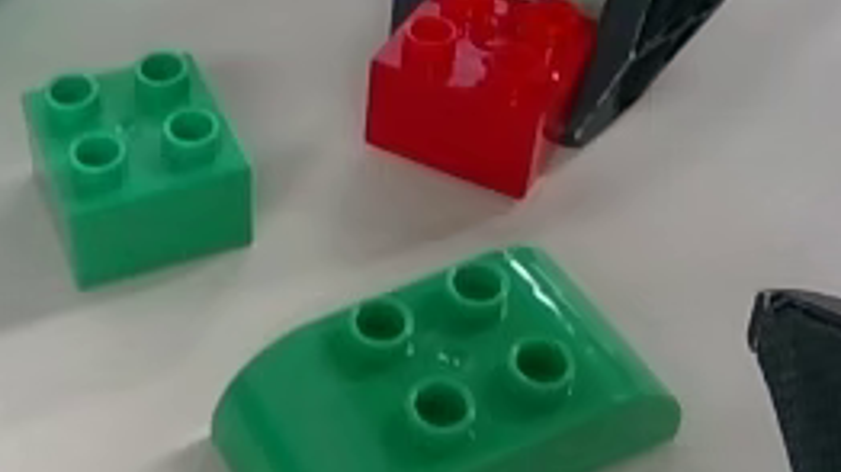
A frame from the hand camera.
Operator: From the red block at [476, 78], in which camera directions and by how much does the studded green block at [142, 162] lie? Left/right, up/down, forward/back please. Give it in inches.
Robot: 2.2 inches left, then 0.6 inches down, then 0.2 inches back
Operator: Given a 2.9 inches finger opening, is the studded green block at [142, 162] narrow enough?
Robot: yes
